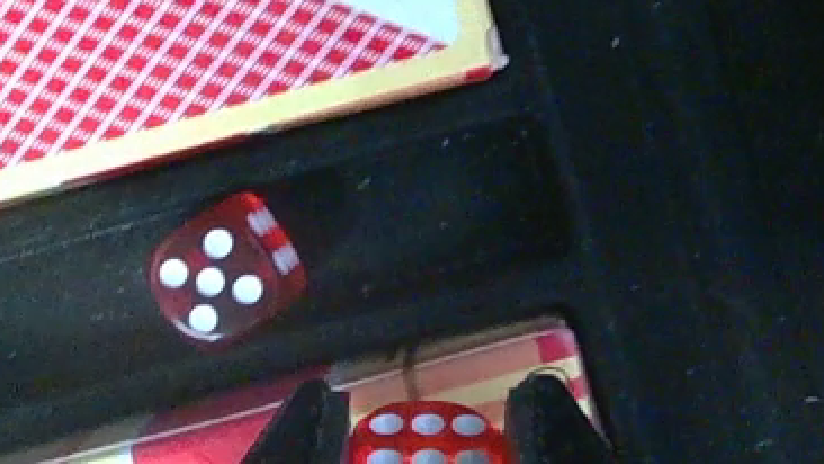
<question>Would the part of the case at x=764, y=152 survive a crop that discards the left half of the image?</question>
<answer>Yes</answer>
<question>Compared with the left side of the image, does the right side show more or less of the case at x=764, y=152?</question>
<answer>More</answer>
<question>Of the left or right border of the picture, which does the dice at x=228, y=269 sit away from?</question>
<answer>Right</answer>
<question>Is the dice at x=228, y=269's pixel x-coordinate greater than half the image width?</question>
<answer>No</answer>
